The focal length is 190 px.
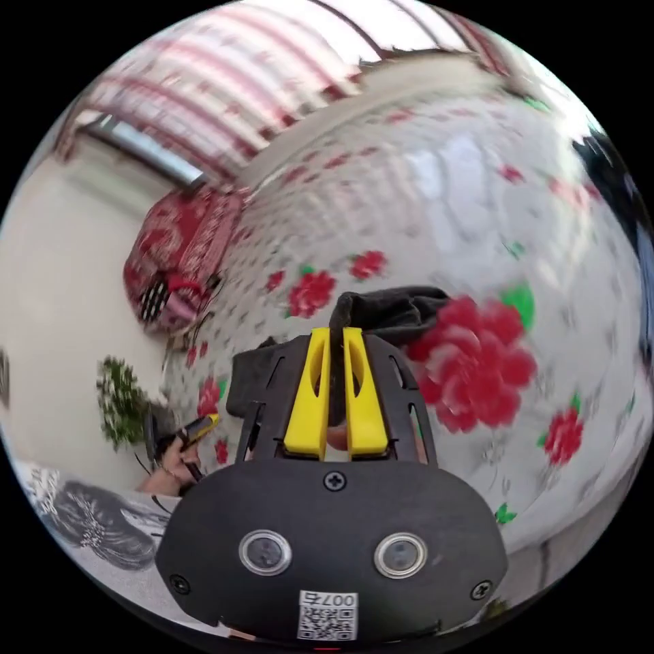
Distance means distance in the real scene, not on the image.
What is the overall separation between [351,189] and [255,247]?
54.4 centimetres

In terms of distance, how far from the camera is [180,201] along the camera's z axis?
3.124 feet

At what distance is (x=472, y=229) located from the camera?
300 mm

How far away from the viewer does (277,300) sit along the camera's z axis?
58.6 centimetres

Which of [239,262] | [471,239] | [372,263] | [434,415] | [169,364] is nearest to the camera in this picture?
[434,415]

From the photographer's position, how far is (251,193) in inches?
54.86

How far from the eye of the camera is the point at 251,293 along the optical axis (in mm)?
704

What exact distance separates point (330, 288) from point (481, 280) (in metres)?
0.34

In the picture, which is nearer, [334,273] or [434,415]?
[434,415]

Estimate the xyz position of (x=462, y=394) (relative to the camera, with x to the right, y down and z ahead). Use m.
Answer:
(0.205, 0.091, 0.241)

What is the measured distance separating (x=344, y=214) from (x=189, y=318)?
3.473ft

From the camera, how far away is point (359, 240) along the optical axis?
18.61 inches

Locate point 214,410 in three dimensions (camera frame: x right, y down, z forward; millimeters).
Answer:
(-414, 275, 594)

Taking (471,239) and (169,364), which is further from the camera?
(169,364)

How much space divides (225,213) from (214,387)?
1398 millimetres

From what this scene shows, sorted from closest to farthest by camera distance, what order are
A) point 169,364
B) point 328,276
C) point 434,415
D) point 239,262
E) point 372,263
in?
point 434,415
point 372,263
point 328,276
point 239,262
point 169,364

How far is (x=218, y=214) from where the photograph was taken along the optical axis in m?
1.20

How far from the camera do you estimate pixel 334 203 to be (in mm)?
610

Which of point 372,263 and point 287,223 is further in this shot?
point 287,223

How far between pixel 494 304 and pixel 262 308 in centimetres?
62.8

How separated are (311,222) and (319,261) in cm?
24.0

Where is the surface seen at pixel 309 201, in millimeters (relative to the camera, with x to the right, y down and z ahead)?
(-83, -588, 728)

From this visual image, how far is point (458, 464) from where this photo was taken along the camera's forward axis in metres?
0.21
